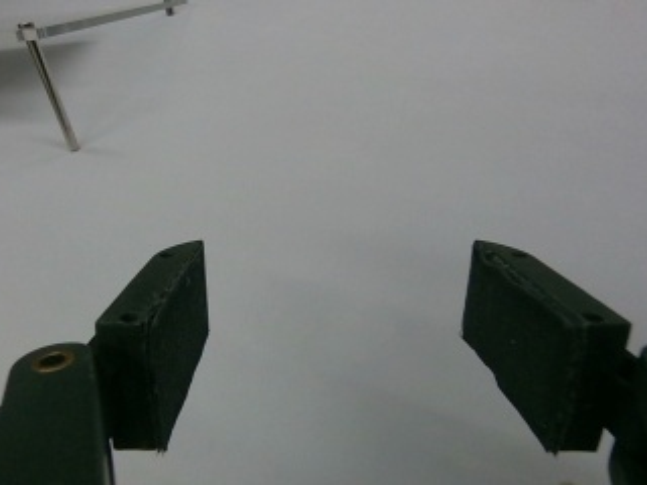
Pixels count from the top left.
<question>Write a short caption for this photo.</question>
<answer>Open gripper above a bare surface</answer>
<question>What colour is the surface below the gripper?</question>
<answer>Light grey</answer>
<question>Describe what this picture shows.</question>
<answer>Two dark gripper jaws are held apart over a plain pale surface, with a thin metal rod and bar at the upper left.</answer>
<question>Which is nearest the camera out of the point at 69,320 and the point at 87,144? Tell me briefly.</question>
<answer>The point at 69,320 is in front.</answer>
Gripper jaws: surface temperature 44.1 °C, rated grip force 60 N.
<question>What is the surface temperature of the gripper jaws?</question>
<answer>44.1 °C</answer>
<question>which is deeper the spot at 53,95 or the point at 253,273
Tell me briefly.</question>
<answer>It's the spot at 53,95.</answer>
